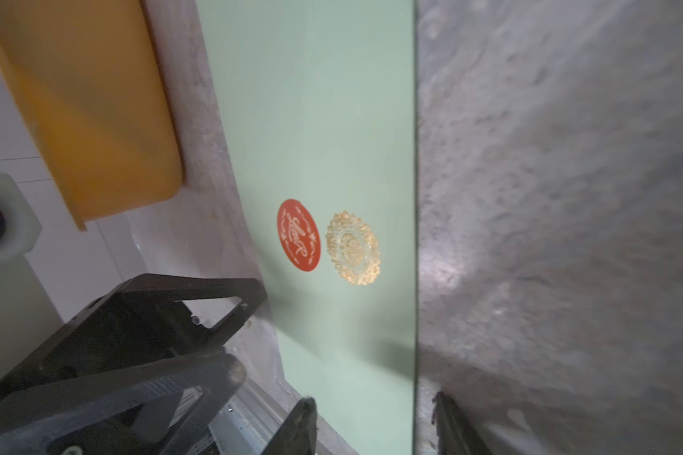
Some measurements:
Should the arm shift up or down, in the image from its camera, to be aimed at the envelope at column 324, row 125?
Up.
Would a 2 cm advance of the TCP along its approach vector fall short of the envelope at column 324, row 125?
Yes.
The envelope at column 324, row 125 is to the right of the end effector, true?
No.
